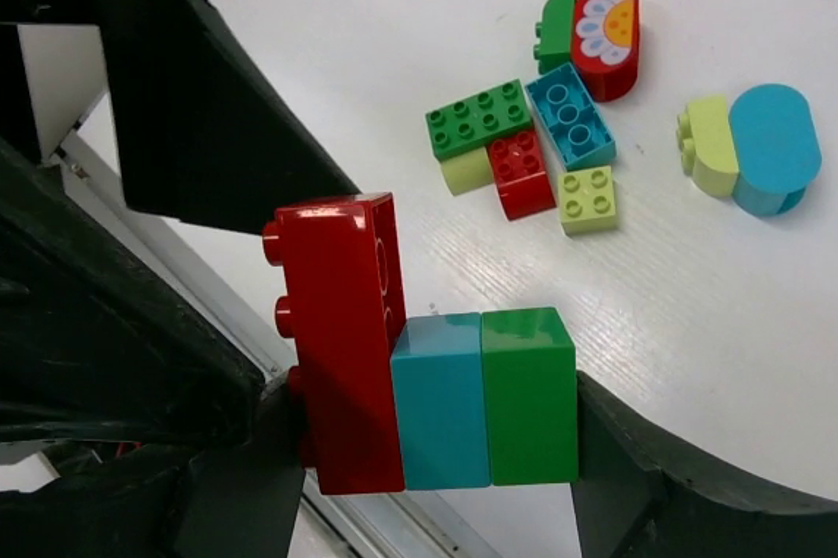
Q1. Approaching the dark green brick at <529, 358> to sweep it over to the red lego at <334, 246>: come at it from the left or right, in camera terms?
A) left
B) right
A1. B)

Q2. If a cursor moved straight across the picture from right to left, would it pass the red lego at <334, 246> before the dark green brick at <529, 358>?
A) yes
B) no
A2. B)

